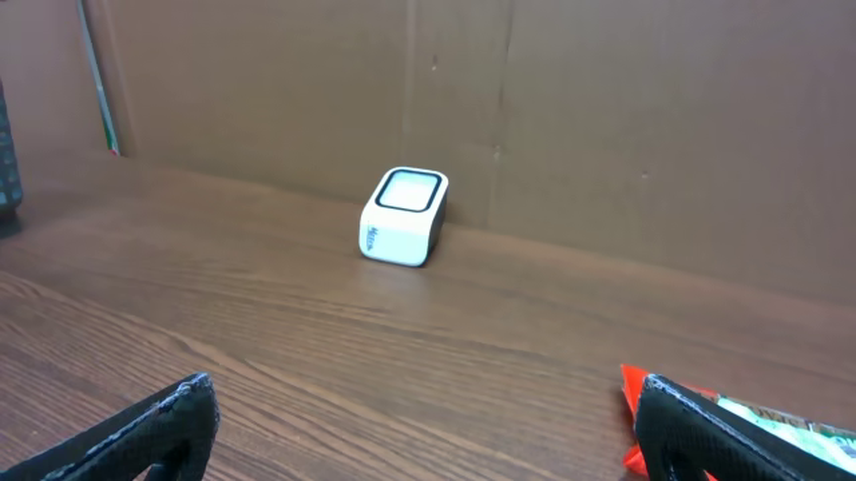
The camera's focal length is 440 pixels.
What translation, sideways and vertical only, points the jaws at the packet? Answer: Move 0.254 m right and 0.159 m down.
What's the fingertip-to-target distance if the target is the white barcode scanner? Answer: I estimate 0.435 m.
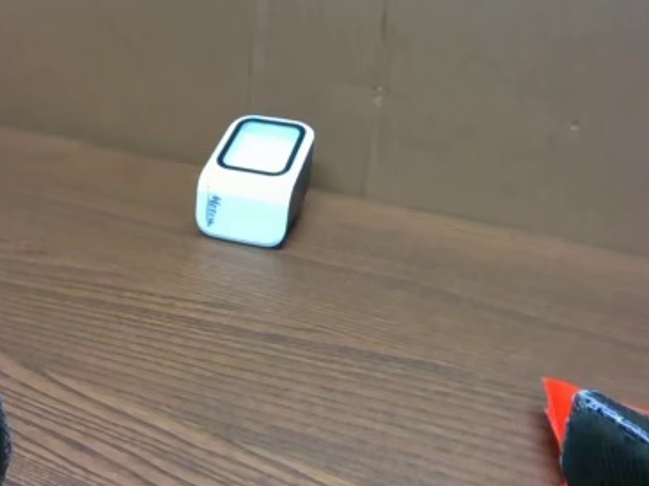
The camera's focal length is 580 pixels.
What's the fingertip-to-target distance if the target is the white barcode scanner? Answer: I estimate 0.435 m.
